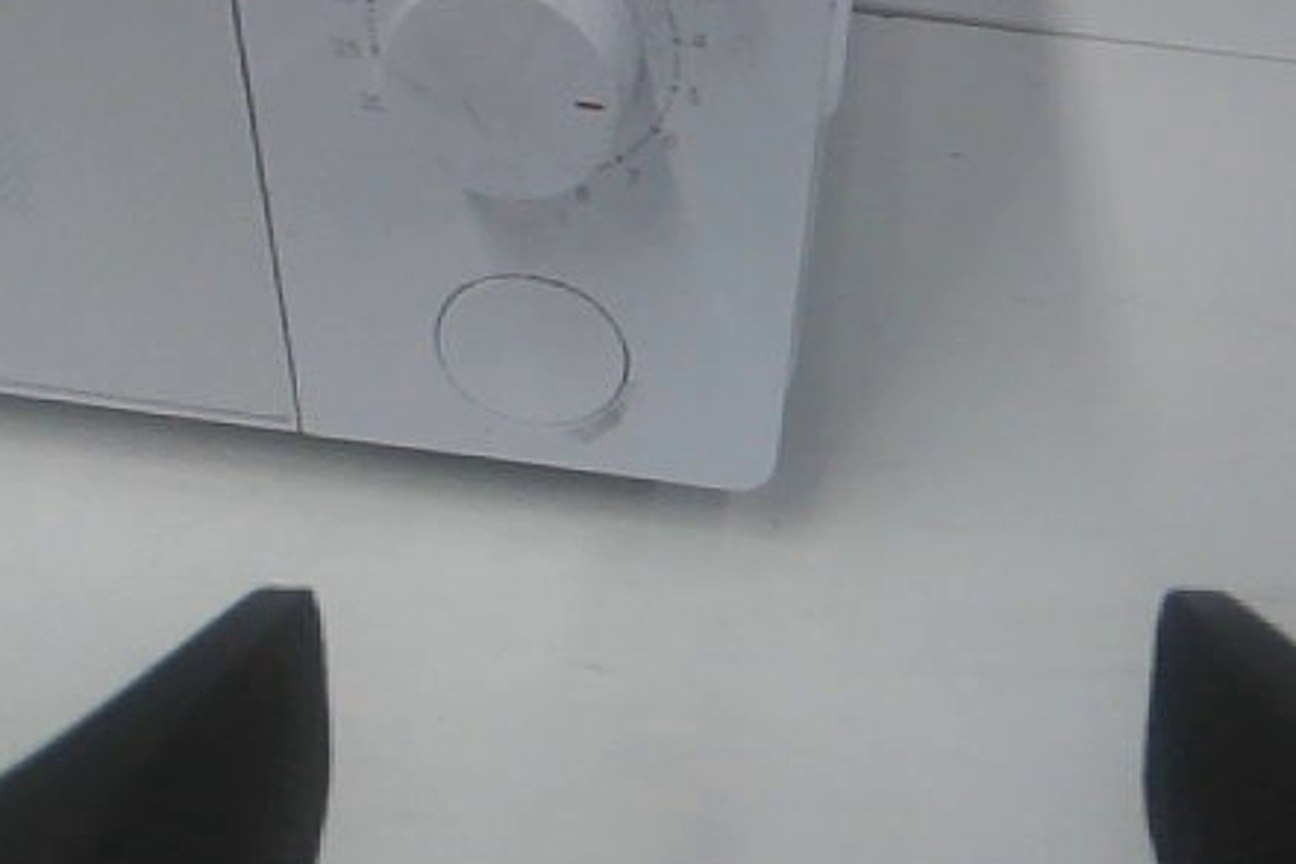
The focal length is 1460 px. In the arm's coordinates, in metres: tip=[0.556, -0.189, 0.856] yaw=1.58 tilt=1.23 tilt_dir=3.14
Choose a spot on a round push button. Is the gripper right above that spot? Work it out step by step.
Round push button: pixel (533, 354)
Going straight down, the gripper lands: below the image
Error right in the image ≈ -0.033 m
Error up in the image ≈ 0.127 m
Image right, in the arm's axes = (cos(yaw), sin(yaw)) = (cos(1.58), sin(1.58)) = (-0.009, 1.000)
Image up, in the arm's axes = (-sin(yaw), cos(yaw)) = (-1.000, -0.009)
Move = error right × image right + error up × image up = -0.033 × (-0.009, 1.000) + 0.127 × (-1.000, -0.009) = (-0.127, -0.034) m
New position = tip + move = (0.556, -0.189) + (-0.127, -0.034) = (0.429, -0.223) m
Distance to move = √((-0.127)² + (-0.034)²) = 0.131 m
Lined up (within 0.02 m)? 0.131 ≥ 0.02, so no
